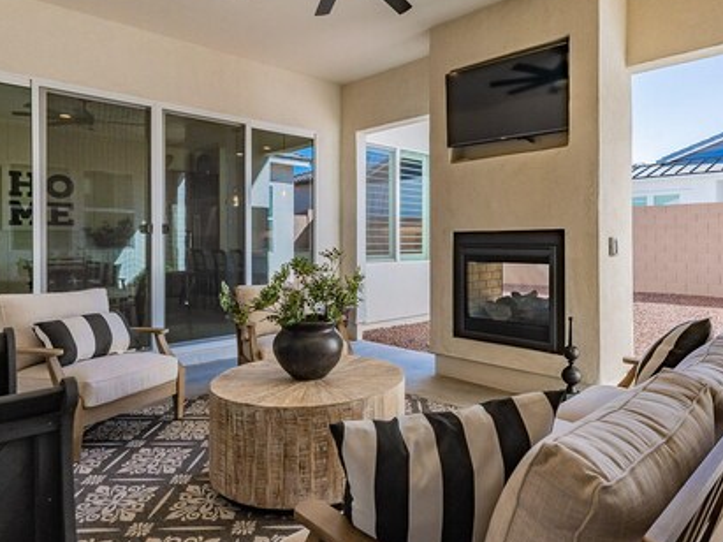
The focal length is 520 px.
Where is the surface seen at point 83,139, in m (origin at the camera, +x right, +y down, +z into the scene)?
(-2.21, -1.07, 4.38)

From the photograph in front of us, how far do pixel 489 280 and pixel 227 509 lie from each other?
2.54 metres

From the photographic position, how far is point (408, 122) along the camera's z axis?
5224 mm

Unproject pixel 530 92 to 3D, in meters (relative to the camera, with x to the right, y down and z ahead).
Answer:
(1.25, -1.31, 3.61)

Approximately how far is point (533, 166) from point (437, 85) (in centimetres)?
121

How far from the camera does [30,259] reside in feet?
13.6

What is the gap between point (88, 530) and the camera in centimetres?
225

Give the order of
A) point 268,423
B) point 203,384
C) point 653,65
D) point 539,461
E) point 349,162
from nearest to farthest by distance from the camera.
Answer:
1. point 539,461
2. point 268,423
3. point 653,65
4. point 203,384
5. point 349,162

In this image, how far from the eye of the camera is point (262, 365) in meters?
2.90

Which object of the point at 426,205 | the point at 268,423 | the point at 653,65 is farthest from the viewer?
the point at 426,205

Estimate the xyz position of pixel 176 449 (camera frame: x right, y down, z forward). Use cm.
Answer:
(-98, 95, 300)

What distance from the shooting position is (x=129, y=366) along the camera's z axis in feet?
10.4

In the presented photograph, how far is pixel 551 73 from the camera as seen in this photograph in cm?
349

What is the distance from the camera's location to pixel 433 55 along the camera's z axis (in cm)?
426

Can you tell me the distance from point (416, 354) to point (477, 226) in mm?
1669

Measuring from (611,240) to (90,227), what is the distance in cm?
403

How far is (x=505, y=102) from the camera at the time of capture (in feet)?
12.3

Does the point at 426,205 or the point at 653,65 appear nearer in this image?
the point at 653,65

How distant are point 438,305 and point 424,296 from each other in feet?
8.91

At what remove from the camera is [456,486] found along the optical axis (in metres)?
1.00

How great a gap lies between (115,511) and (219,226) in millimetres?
3107

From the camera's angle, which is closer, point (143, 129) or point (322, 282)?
point (322, 282)
